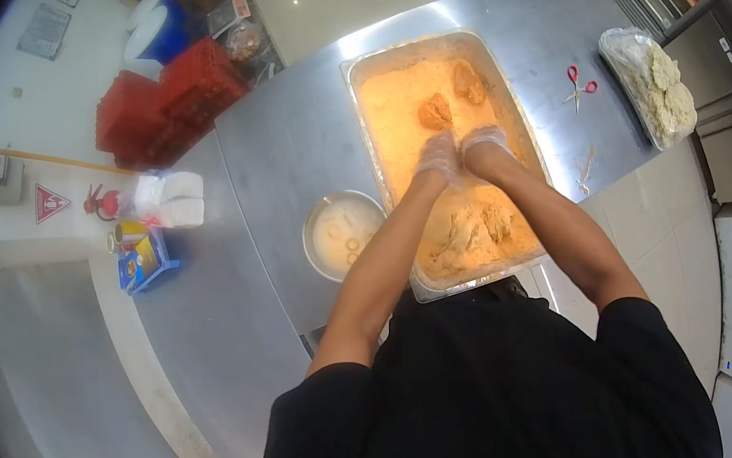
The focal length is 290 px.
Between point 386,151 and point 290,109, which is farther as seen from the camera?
point 290,109

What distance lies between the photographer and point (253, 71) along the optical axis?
1.609 m

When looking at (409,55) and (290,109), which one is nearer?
(409,55)

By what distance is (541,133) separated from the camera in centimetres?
60.6

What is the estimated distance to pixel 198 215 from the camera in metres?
0.769

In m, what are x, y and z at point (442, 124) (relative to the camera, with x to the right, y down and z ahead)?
(0.168, -0.234, 0.605)

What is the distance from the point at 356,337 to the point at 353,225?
0.363 meters

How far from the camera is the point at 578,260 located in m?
0.286

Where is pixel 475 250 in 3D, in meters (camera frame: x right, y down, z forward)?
(0.231, 0.044, 0.588)

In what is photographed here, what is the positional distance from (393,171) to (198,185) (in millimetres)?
570

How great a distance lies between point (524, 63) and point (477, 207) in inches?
17.84

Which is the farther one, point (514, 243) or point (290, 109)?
point (290, 109)

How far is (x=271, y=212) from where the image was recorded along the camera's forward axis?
2.464ft

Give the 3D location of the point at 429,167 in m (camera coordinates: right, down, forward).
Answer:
(0.094, -0.091, 0.419)

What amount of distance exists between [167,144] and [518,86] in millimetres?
1518

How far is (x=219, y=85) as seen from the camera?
1.131m

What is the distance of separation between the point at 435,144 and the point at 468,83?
25.7 cm

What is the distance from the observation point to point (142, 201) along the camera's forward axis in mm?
593

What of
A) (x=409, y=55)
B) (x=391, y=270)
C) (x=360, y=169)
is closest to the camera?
(x=391, y=270)

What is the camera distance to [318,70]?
2.480 feet

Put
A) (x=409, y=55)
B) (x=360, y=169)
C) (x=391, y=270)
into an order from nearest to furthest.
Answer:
1. (x=391, y=270)
2. (x=409, y=55)
3. (x=360, y=169)

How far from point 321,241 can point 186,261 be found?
516mm

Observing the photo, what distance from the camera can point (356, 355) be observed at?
30.2 cm
